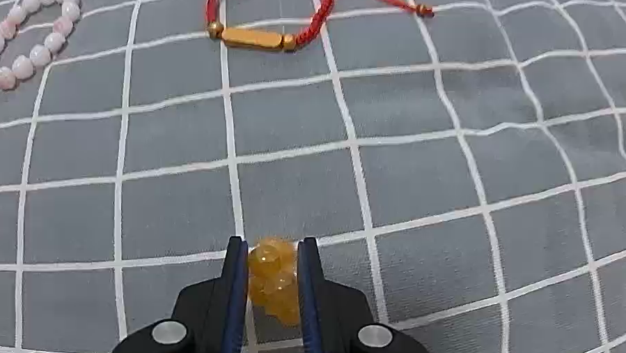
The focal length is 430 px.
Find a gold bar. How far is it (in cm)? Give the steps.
Position in the image: (239, 37)
Opposite edges: (221, 35), (282, 41)
Size in pixels = sqrt((282 - 221)^2 + (41 - 35)^2) = 61 px
Physical size ≈ 3.0 cm
Distance = focal length * physical size / size in pixels = 430 * 3.0 / 61 = 21.1 cm
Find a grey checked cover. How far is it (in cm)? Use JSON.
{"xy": [565, 172], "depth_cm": 16.4}
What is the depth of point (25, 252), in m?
0.160
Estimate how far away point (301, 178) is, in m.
0.171
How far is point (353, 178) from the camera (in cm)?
17.0
